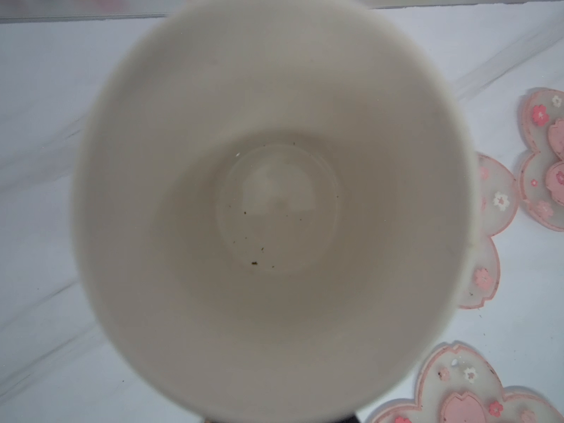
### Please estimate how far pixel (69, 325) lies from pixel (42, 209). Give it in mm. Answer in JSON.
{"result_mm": 81}

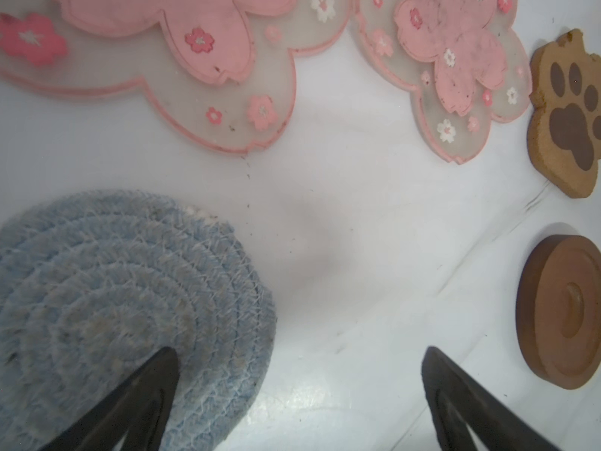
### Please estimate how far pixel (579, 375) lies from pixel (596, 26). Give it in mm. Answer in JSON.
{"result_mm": 288}

